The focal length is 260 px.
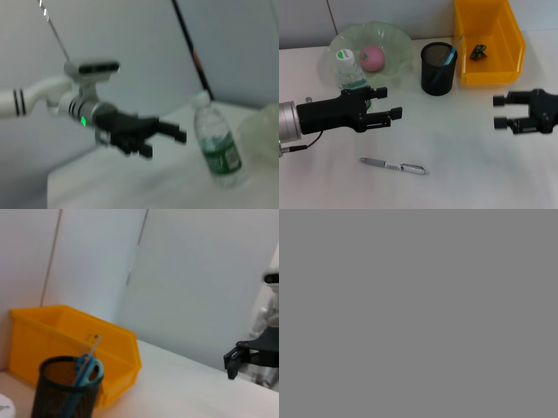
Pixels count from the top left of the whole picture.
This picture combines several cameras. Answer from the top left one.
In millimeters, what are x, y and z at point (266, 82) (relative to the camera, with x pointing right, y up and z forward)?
(315, 58, 674)

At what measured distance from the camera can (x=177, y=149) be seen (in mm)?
672

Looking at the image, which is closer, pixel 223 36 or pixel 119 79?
pixel 223 36

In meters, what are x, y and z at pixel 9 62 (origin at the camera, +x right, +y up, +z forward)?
(-0.379, 0.121, 0.759)

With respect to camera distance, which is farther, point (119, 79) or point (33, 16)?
point (119, 79)

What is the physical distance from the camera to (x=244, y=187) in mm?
452

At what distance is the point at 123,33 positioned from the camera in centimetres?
85.6

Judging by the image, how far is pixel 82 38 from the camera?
32.11 inches

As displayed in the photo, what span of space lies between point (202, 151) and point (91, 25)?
1.800ft

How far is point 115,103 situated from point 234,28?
0.431m

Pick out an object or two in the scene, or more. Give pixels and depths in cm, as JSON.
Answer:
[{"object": "bottle", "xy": [218, 148], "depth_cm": 43.8}]

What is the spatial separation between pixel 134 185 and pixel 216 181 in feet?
0.623

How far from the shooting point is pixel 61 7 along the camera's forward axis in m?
0.783

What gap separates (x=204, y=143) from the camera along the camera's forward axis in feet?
1.461

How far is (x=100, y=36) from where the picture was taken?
32.76 inches

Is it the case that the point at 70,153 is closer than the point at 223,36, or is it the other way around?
the point at 223,36

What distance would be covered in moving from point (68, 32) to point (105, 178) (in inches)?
17.49

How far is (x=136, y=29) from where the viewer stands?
869 millimetres
